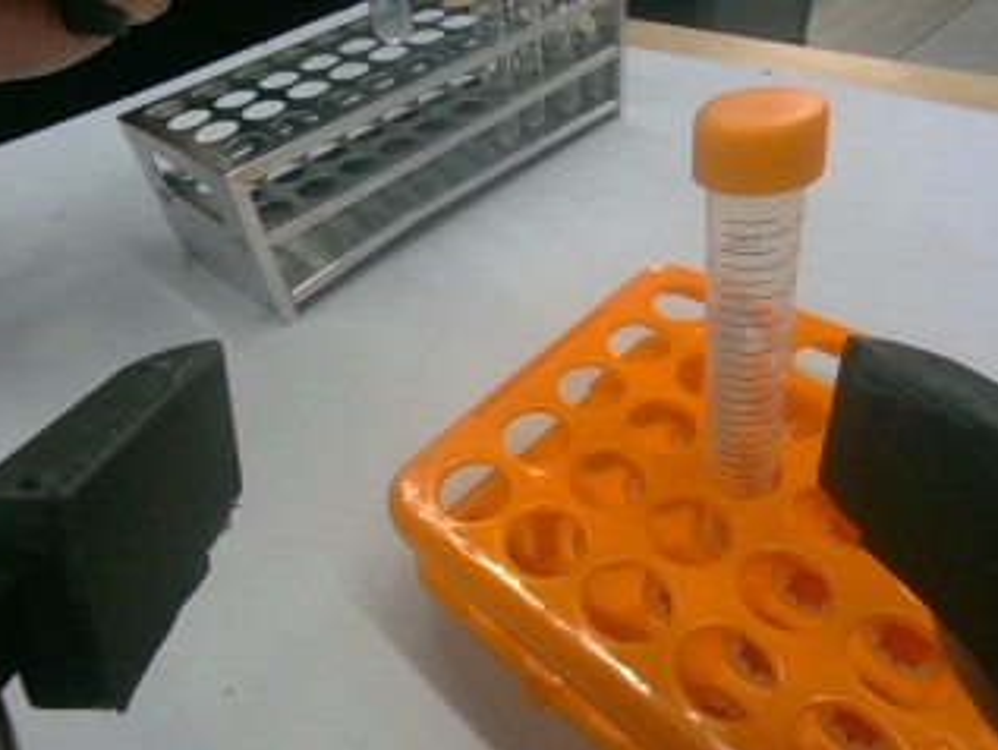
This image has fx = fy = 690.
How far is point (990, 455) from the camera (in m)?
0.069
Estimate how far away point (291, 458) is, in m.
0.245
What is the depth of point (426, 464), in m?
0.172
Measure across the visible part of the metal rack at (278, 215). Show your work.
Actual span ≈ 25.1 cm
Edge pixels: (179, 229), (620, 45)
Apparent span = √((620 − 179)² + (229 − 45)²) = 478 px
